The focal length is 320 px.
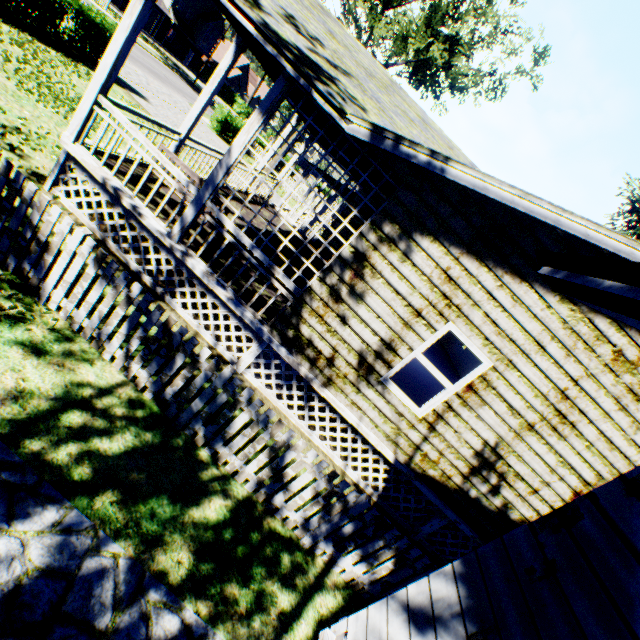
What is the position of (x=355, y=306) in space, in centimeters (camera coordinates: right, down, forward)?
(61, -23, 554)

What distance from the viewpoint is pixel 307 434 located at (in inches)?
256

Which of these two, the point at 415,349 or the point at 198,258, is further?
the point at 198,258

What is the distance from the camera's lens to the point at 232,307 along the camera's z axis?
19.2 feet

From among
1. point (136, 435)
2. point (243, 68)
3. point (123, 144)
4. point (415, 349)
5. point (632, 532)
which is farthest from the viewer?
point (243, 68)

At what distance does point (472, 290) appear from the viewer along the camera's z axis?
5.11 metres

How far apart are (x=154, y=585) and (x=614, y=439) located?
6.88 meters

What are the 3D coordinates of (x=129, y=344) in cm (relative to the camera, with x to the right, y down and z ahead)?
(-253, 33, 425)

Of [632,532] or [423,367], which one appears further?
[423,367]

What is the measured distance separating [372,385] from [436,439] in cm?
156

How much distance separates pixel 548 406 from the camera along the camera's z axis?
17.6 feet

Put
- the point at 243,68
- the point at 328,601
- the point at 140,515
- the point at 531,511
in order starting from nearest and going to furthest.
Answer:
the point at 140,515, the point at 328,601, the point at 531,511, the point at 243,68

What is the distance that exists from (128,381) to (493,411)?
5849mm

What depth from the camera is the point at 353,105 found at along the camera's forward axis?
4797 mm

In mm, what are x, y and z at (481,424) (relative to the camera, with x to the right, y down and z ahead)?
(2863, 1852, 5672)

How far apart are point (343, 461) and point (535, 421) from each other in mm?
3562

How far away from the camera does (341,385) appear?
5.98 metres

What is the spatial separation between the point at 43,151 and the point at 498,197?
29.1 feet

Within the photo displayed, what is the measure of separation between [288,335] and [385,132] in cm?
355

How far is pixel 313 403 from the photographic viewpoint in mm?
6293

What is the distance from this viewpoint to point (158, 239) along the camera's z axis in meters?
6.01

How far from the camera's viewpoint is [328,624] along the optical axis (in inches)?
161
